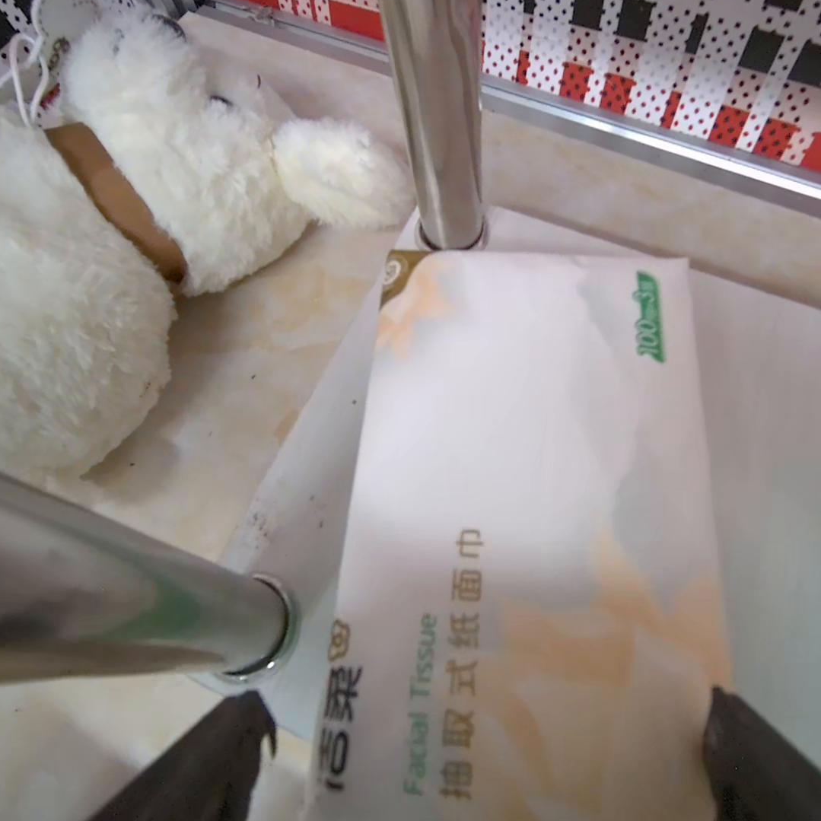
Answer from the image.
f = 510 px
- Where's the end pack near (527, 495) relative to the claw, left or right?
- right
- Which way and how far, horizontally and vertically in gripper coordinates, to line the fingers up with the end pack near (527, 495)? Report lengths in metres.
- right by 0.012 m, then up by 0.024 m
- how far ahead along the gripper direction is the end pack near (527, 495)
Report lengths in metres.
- 0.035 m
